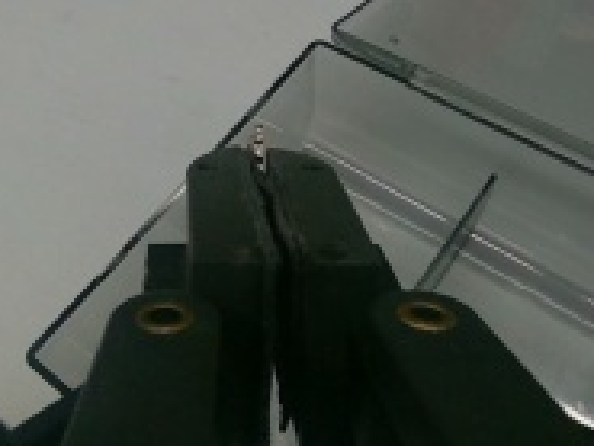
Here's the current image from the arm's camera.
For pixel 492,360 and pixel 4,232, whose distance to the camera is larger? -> Pixel 4,232 is more distant.
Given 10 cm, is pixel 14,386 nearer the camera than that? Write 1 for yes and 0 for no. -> 0
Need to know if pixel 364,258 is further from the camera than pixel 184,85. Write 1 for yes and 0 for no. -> 0
